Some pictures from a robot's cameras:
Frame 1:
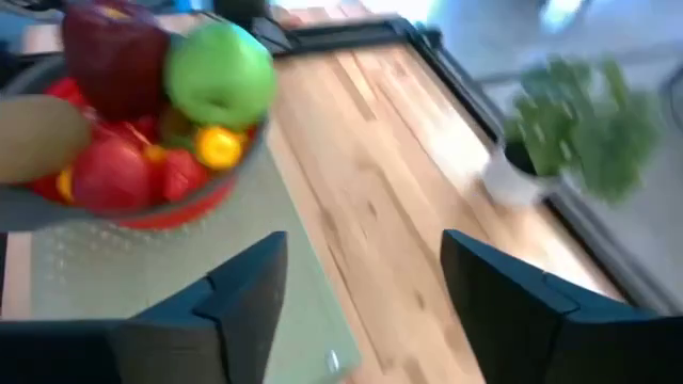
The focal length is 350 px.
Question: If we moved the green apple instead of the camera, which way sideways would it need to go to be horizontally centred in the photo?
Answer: right

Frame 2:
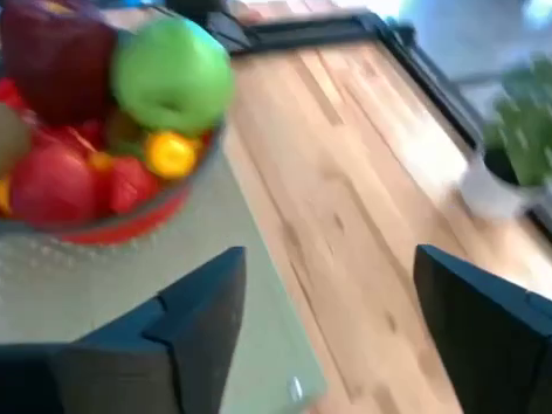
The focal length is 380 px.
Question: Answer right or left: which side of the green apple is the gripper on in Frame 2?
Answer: right

